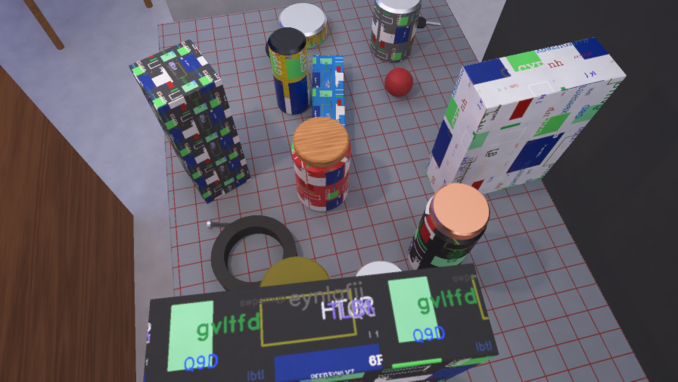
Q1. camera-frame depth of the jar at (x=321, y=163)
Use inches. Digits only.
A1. 20.3

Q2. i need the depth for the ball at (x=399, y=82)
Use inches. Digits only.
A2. 27.3

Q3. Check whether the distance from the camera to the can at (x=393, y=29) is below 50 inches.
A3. yep

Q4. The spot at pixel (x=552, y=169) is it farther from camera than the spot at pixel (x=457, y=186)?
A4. yep

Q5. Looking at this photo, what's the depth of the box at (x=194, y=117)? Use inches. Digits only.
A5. 19.1

